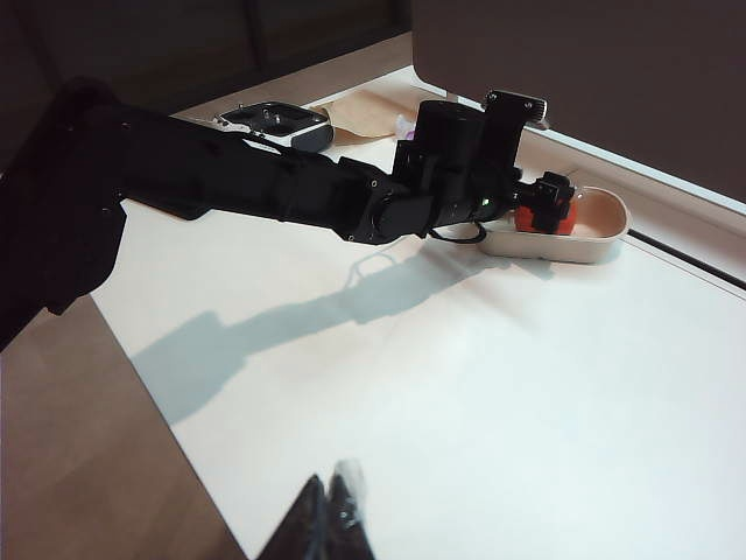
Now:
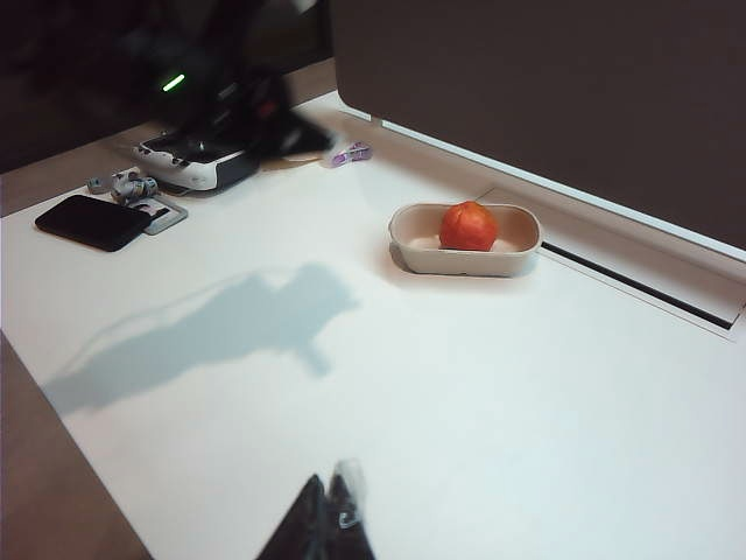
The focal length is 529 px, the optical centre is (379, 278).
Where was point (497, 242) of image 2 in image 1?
[578, 226]
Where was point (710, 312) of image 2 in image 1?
out of view
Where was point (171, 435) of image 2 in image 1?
[243, 403]
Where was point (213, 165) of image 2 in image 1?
[289, 138]
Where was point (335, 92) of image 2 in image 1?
[410, 67]
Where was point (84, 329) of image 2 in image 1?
[163, 295]
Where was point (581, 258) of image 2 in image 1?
[670, 248]
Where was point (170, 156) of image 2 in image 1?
[248, 129]
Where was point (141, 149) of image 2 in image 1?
[220, 121]
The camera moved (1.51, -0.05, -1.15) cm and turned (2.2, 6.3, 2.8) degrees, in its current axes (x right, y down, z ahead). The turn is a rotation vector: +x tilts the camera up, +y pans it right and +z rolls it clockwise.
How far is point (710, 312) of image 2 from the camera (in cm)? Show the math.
Match in image 1: out of view, so can't triangulate
Estimated depth ≈ 61.3 cm
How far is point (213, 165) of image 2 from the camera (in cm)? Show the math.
Match in image 1: (289, 138)
Lens distortion: small
With the camera's turn undone = (289, 138) rotated by (-2.2, -6.3, -2.8) degrees = (222, 162)
Disparity in x = 222 − 213 = 9 px, too small to triangulate
Estimated depth ≈ 82.2 cm
